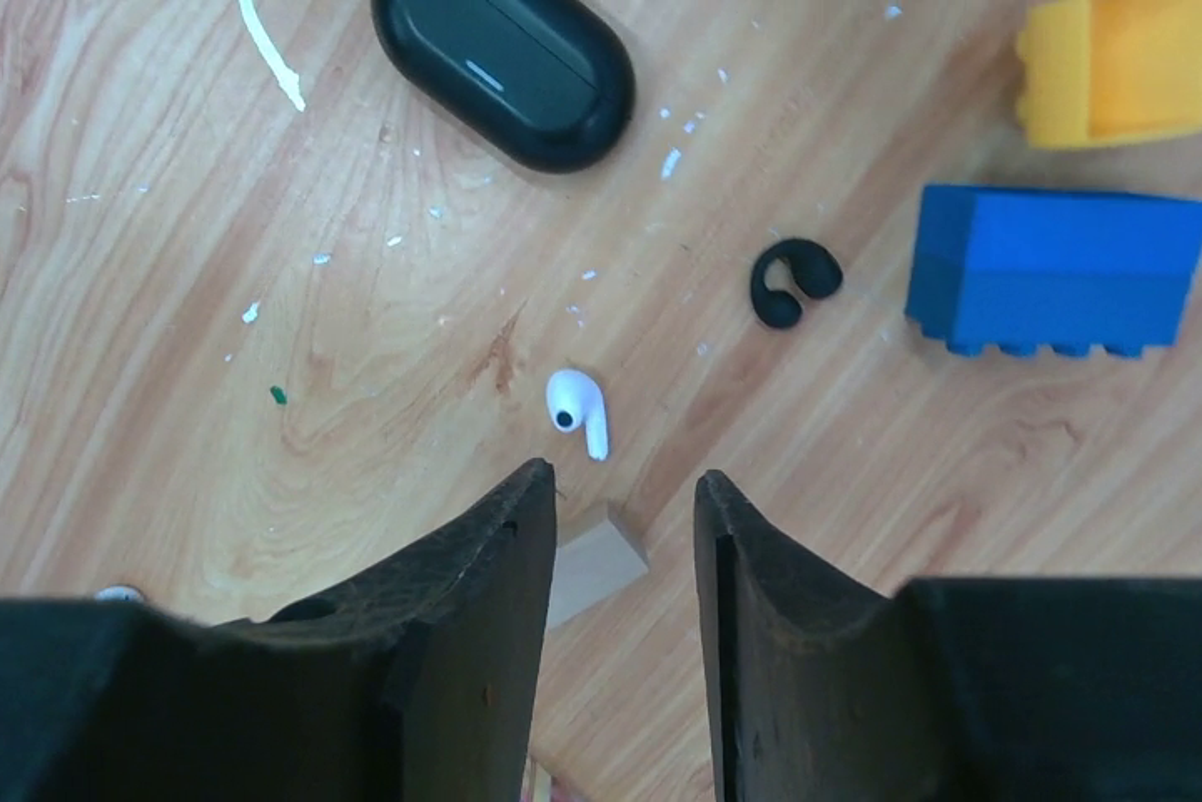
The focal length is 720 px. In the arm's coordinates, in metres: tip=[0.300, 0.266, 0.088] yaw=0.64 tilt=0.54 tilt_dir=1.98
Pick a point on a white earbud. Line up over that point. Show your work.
White earbud: pixel (571, 393)
Spot straight below the gripper: (601, 375)
Gap right in the image ≈ -0.009 m
Gap up in the image ≈ -0.003 m
Image right, in the arm's axes = (cos(yaw), sin(yaw)) = (cos(0.64), sin(0.64)) = (0.802, 0.597)
Image up, in the arm's axes = (-sin(yaw), cos(yaw)) = (-0.597, 0.802)
Move = gap right × image right + gap up × image up = -0.009 × (0.802, 0.597) + (-0.003) × (-0.597, 0.802) = (-0.005, -0.008) m
Goal = tip + move = (0.300, 0.266) + (-0.005, -0.008) = (0.295, 0.258) m
Length of the move = √((-0.005)² + (-0.008)²) = 0.009 m
Already lined up (within 0.02 m)? 0.009 < 0.02, so yes
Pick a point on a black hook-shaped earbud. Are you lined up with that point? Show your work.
Black hook-shaped earbud: pixel (817, 274)
Spot straight below the gripper: (601, 375)
Gap right in the image ≈ 0.060 m
Gap up in the image ≈ 0.031 m
Image right, in the arm's axes = (cos(yaw), sin(yaw)) = (cos(0.64), sin(0.64)) = (0.802, 0.597)
Image up, in the arm's axes = (-sin(yaw), cos(yaw)) = (-0.597, 0.802)
Move = gap right × image right + gap up × image up = 0.060 × (0.802, 0.597) + 0.031 × (-0.597, 0.802) = (0.030, 0.061) m
Goal = tip + move = (0.300, 0.266) + (0.030, 0.061) = (0.330, 0.327) m
Length of the move = √(0.030² + 0.061²) = 0.068 m
Lined up (within 0.02 m)? 0.068 ≥ 0.02, so no
